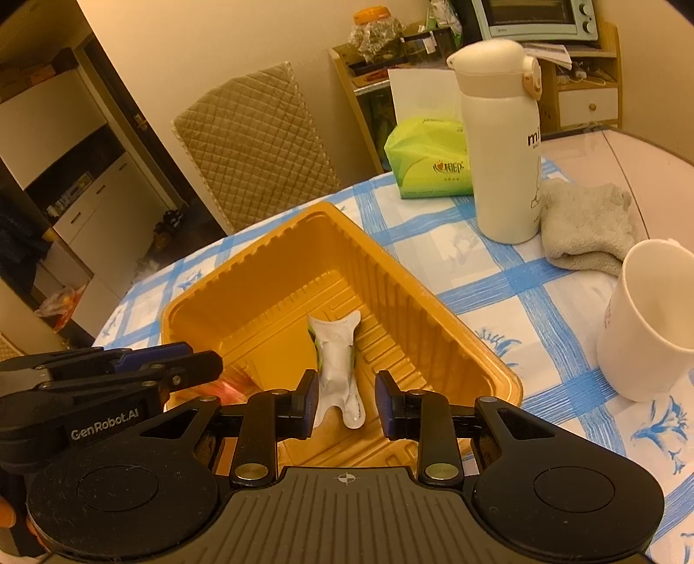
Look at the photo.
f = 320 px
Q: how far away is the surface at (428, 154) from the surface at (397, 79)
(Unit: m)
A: 0.097 m.
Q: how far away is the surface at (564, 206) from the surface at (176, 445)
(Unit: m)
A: 0.342 m.
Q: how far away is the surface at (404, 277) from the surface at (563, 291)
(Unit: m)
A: 0.149 m.
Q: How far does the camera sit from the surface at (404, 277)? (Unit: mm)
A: 225 mm.
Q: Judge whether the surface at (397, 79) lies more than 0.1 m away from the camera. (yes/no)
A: Yes.
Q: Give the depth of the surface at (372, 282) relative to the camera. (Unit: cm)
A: 27.2 cm.
